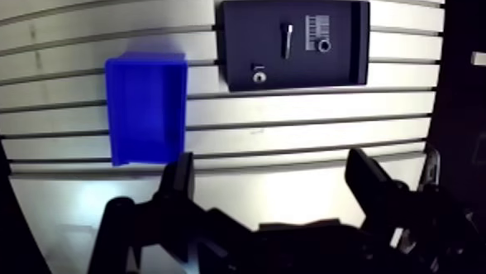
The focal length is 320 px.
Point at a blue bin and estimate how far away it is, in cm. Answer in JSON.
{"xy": [145, 108], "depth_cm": 46.7}
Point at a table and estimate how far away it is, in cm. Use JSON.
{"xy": [321, 128], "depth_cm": 49.2}
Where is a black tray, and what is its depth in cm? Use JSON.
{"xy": [235, 45], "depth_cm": 43.1}
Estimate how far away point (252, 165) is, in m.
0.515
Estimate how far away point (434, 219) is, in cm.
10.9
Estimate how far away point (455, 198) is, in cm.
176.8
